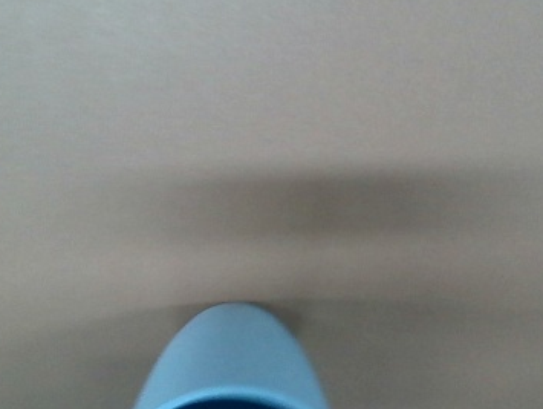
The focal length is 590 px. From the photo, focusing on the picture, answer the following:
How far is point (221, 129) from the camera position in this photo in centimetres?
26.2

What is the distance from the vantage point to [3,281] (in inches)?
10.65

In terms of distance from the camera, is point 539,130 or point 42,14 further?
point 539,130

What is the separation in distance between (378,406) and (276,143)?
0.145m

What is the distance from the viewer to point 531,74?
0.264 meters

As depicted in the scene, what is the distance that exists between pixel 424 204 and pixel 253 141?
3.31 inches

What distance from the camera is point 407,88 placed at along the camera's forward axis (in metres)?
0.262

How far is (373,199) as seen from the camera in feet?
0.894

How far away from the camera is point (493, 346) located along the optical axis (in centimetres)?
29.3

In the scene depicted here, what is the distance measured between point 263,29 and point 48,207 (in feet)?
0.393

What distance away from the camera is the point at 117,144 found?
260 millimetres

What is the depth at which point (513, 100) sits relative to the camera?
26.6 centimetres

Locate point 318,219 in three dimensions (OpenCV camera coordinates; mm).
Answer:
(22, 7, 273)

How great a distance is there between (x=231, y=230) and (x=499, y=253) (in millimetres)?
130

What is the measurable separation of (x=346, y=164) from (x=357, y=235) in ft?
0.110

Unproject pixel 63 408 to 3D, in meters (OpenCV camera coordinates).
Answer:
(-0.102, 0.100, 0.287)

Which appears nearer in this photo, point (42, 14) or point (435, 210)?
point (42, 14)

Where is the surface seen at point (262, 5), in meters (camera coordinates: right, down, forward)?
(-0.003, -0.080, 0.251)

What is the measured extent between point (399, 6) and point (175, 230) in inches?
5.35

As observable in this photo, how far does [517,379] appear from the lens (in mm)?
299

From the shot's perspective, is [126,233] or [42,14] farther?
[126,233]
